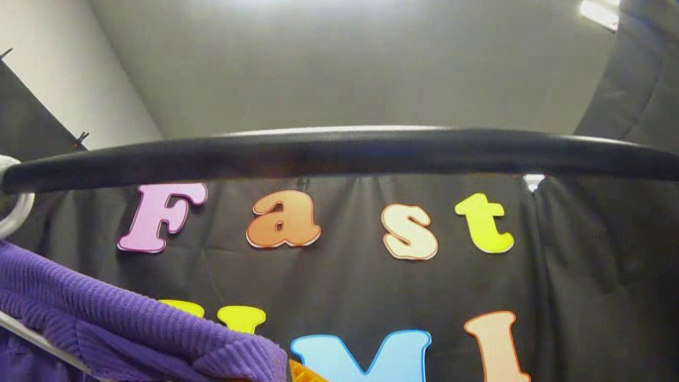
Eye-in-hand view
From the camera's point of view, which is nearer: the spot at (137, 276) or the spot at (88, 2)? Answer in a sentence.

The spot at (137, 276) is nearer the lens.

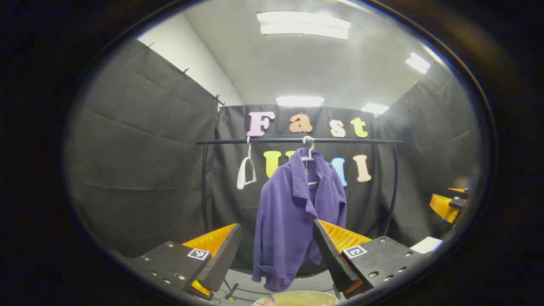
From the camera's point of view, which is nearer: the spot at (177, 208) or the spot at (247, 128)? Answer in a sentence.

The spot at (177, 208) is nearer the lens.

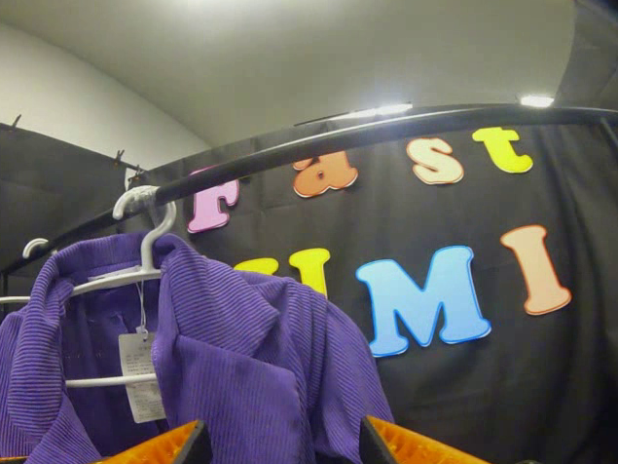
From the camera's point of view, which is nearer: the spot at (119, 333) or the spot at (300, 256)? Answer in a sentence.

The spot at (119, 333) is nearer the lens.

